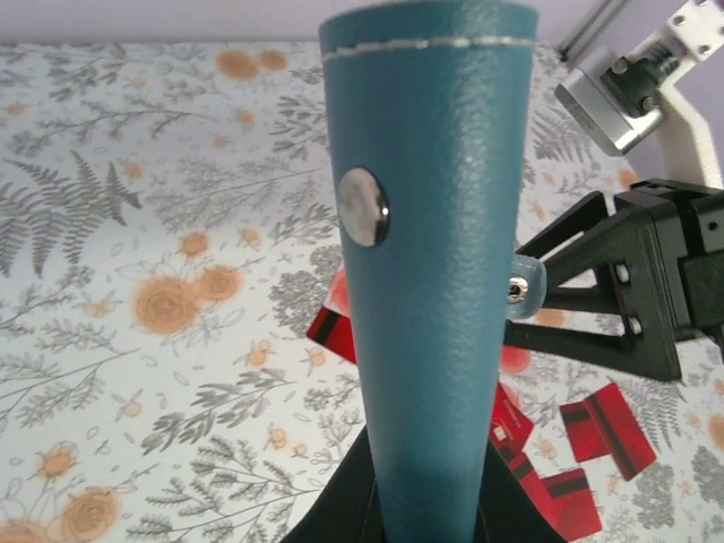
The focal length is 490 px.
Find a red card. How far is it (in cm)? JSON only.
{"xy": [622, 434], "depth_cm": 49.0}
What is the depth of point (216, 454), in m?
0.34
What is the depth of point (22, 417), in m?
0.30
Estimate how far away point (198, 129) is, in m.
0.44
